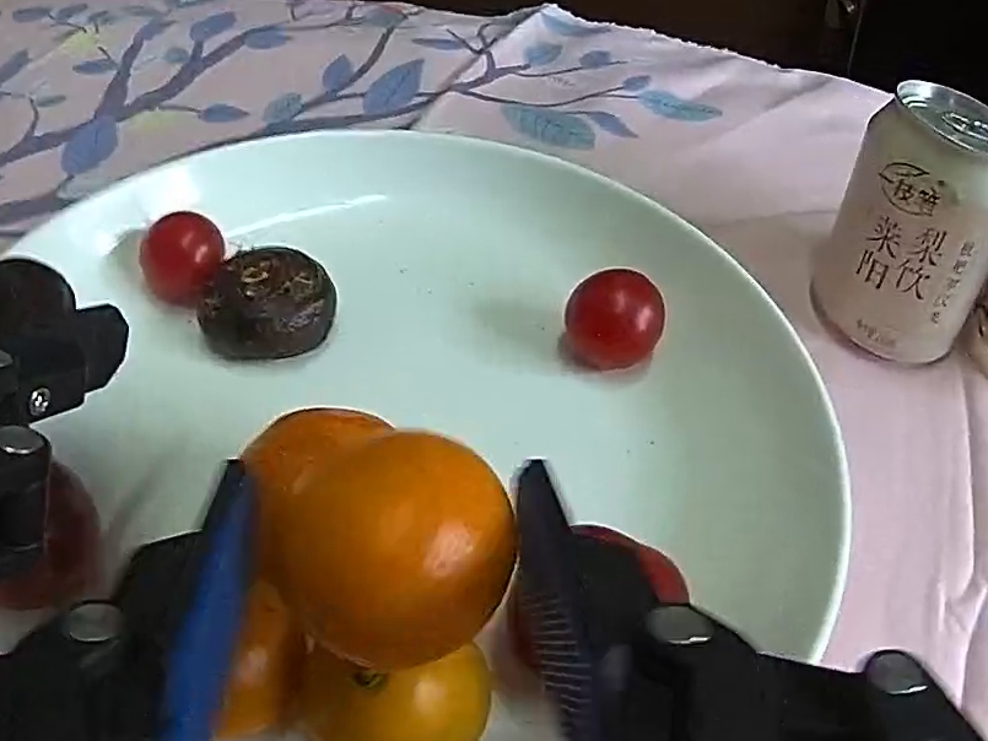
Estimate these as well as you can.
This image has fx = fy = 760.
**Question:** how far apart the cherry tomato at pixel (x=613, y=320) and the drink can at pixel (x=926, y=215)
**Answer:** Around 112 millimeters.

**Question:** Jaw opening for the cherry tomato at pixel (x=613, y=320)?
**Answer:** Around 30 millimeters.

